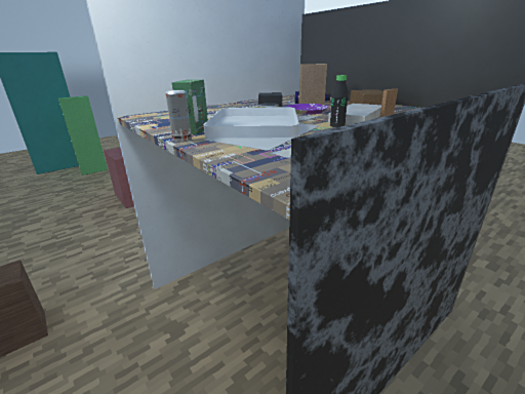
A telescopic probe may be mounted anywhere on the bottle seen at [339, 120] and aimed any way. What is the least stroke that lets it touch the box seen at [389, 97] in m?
0.20
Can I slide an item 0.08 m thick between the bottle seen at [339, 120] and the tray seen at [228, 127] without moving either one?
Yes.
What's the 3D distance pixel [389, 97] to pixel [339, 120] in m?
0.26
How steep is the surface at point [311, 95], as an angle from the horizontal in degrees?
90
